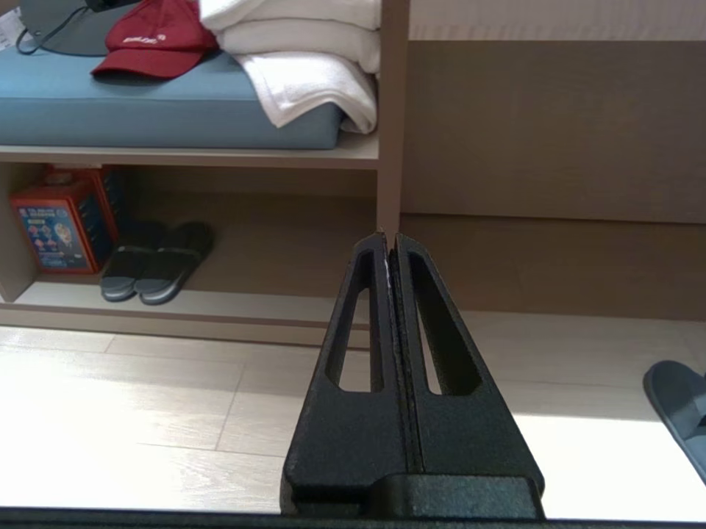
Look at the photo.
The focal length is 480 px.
For the spot at 686,186 and the spot at 620,386, whose distance to the camera is larger? Answer in a sentence. -> Of the spot at 686,186 and the spot at 620,386, the more distant from the viewpoint is the spot at 686,186.
For the spot at 323,177 and the spot at 27,461, whose distance to the camera is larger? Answer in a sentence. -> Of the spot at 323,177 and the spot at 27,461, the more distant from the viewpoint is the spot at 323,177.
For the spot at 529,164 and the spot at 637,297, whose distance to the camera is larger? Answer in a sentence. -> Of the spot at 529,164 and the spot at 637,297, the more distant from the viewpoint is the spot at 529,164.
Would you say the spot at 432,48 sits under 500 mm away from the camera? -> No.
Determine the distance from the spot at 686,186 to the spot at 620,386. Answer in a sentence. -> The segment joining the spot at 686,186 and the spot at 620,386 has a length of 659 mm.
